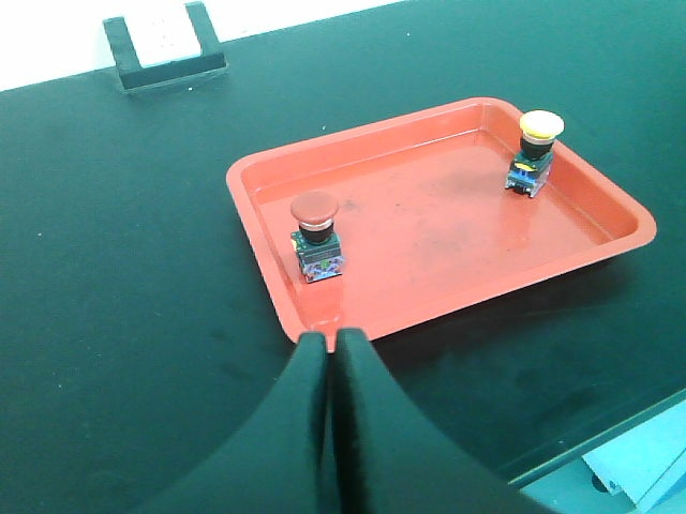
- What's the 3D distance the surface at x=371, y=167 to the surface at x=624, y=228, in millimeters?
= 249
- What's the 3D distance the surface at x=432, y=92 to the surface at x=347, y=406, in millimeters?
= 655
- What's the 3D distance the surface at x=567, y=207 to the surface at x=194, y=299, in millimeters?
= 360
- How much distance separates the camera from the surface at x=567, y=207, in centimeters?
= 51.6
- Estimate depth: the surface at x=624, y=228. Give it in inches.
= 18.5
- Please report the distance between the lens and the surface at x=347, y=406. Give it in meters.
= 0.091
